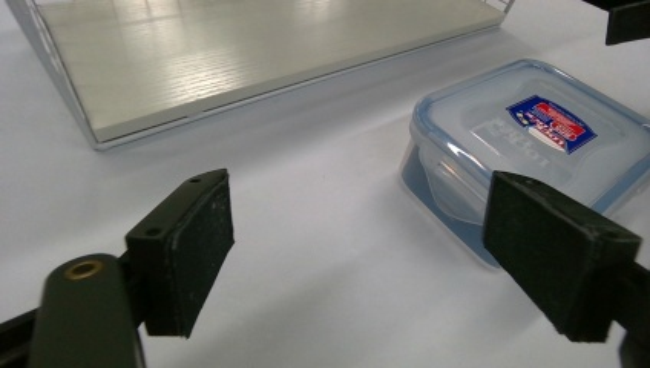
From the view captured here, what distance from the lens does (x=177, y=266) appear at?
0.07 metres

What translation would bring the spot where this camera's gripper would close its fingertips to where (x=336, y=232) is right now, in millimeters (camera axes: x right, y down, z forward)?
(-4, 18, 62)

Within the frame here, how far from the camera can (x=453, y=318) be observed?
0.15 meters

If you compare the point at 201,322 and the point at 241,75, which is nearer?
the point at 201,322

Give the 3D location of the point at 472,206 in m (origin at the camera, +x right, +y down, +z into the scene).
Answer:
(0.068, 0.010, 0.153)

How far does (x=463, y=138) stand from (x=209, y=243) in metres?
0.12

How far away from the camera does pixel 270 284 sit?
0.503ft

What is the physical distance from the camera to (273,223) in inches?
6.84

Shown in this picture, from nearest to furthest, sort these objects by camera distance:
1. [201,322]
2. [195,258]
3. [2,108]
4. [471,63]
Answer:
1. [195,258]
2. [201,322]
3. [2,108]
4. [471,63]

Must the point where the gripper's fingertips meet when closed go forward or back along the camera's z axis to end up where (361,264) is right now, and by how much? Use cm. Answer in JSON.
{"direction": "forward", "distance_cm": 5.2}

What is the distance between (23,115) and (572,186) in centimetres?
29.5

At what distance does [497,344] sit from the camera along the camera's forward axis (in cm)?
14.9

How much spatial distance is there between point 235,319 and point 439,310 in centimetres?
9.3

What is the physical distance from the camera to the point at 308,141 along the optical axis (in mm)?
215

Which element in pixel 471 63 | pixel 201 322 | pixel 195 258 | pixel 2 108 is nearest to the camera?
pixel 195 258

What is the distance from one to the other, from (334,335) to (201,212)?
93 millimetres

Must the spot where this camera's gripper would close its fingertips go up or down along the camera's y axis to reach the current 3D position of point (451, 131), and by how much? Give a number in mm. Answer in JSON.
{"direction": "up", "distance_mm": 33}

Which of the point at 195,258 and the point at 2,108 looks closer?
the point at 195,258

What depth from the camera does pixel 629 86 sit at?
308mm

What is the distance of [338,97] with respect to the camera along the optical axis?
24.7cm

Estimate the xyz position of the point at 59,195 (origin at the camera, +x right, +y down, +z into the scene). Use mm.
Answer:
(-133, 6, 164)

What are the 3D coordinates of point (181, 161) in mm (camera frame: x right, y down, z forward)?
(-83, -13, 191)

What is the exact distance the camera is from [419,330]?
5.86 inches

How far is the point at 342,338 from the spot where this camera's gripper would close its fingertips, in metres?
0.07

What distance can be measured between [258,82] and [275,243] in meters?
0.12

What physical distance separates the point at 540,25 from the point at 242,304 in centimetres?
43.0

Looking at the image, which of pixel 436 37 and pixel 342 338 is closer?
pixel 342 338
